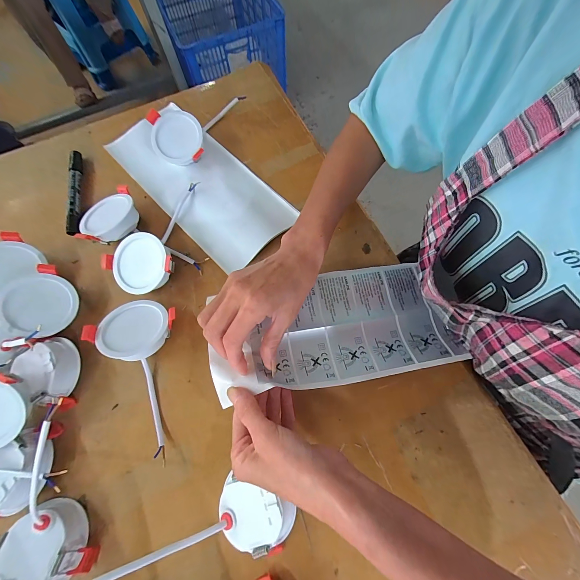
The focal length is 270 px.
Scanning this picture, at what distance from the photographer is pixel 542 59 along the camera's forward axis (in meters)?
0.156

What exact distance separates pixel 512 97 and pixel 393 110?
12.8cm

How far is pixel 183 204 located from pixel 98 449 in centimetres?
30.4

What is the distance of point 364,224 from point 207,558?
0.395 meters

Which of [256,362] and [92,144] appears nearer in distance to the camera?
[256,362]

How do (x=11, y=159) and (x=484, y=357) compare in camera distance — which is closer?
(x=484, y=357)

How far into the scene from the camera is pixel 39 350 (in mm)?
287

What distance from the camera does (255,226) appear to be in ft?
1.193

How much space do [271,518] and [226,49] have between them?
5.178 ft

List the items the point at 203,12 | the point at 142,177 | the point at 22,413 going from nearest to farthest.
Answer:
the point at 22,413
the point at 142,177
the point at 203,12

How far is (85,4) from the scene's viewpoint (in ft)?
4.480

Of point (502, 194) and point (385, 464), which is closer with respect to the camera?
point (502, 194)

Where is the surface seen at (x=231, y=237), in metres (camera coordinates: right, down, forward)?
(-0.078, -0.070, 0.361)

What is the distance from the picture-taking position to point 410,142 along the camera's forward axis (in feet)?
0.951

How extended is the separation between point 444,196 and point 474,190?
31 millimetres

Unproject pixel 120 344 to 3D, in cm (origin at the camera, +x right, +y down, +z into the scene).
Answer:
(-17.5, 5.6, 28.0)

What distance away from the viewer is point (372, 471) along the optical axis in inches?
10.70

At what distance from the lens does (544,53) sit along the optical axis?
0.507ft

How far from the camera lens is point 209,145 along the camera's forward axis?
41.2cm

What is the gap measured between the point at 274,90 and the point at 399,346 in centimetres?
43.3

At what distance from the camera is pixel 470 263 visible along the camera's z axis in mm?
225

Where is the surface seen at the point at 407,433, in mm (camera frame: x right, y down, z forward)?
(121, 148, 281)

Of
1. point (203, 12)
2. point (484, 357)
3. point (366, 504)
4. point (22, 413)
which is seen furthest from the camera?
point (203, 12)
